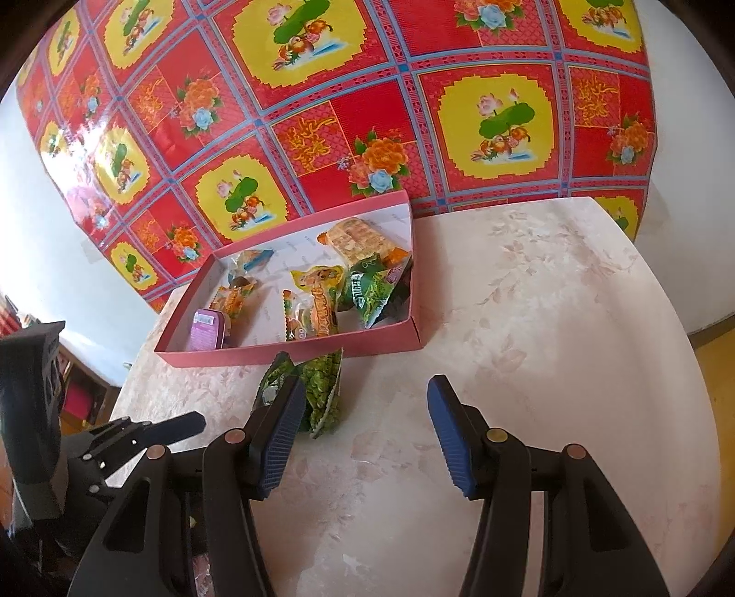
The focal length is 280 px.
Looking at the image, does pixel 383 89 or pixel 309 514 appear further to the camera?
pixel 383 89

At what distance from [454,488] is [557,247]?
19.6cm

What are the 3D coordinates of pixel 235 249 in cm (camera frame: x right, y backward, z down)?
(-18.0, -34.7, -7.9)

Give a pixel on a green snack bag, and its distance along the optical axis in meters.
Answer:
(321, 391), 0.159 meters

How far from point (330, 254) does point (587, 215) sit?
27.4 cm

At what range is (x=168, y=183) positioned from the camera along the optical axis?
269mm

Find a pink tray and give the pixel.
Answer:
(294, 351)

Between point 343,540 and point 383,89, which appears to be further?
point 383,89

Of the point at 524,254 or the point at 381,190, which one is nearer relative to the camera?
the point at 524,254

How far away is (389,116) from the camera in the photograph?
8.53 inches

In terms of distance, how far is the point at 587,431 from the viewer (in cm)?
10.7

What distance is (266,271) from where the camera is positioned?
31.8 cm

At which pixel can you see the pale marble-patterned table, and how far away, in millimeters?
[551,321], 158 millimeters

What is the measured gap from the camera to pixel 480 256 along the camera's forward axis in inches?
8.70

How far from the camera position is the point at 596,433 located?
10.4cm

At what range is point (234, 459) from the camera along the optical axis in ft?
0.213

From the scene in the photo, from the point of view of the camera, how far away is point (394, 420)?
0.158 meters

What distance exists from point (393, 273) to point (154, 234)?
38.2 cm

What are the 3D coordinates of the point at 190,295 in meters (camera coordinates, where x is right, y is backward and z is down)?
(-0.229, -0.312, -0.016)

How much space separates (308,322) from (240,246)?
0.695 feet
